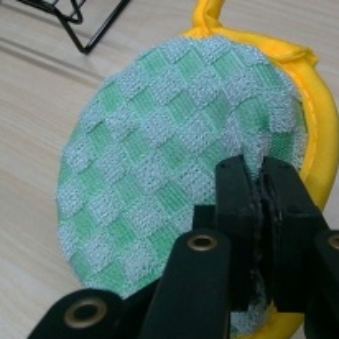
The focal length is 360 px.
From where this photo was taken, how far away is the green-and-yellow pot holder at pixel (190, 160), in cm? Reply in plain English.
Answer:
The green-and-yellow pot holder at pixel (190, 160) has a depth from the camera of 10.8cm.
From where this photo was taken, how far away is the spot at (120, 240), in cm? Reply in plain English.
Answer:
The spot at (120, 240) has a depth from the camera of 11.8cm.
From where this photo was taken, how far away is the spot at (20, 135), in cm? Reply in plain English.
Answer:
The spot at (20, 135) has a depth from the camera of 25.7cm.
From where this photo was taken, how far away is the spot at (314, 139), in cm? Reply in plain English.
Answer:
The spot at (314, 139) has a depth from the camera of 11.4cm.
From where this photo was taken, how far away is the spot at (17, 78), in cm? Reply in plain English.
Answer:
The spot at (17, 78) has a depth from the camera of 27.9cm.
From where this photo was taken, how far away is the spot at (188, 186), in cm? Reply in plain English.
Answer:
The spot at (188, 186) has a depth from the camera of 10.7cm.
